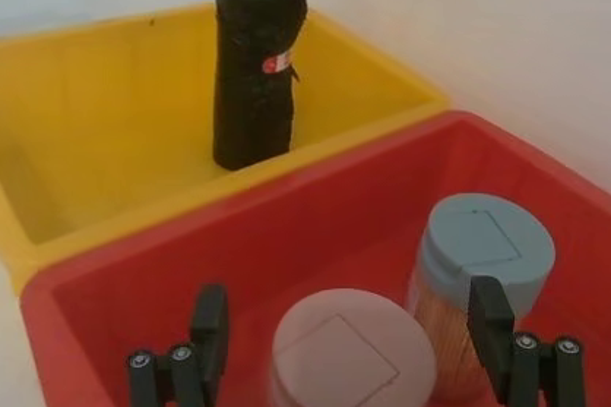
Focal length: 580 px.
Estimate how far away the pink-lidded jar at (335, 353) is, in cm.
17.8
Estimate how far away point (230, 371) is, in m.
0.251
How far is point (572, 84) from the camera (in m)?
0.335
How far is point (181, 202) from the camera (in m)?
0.234
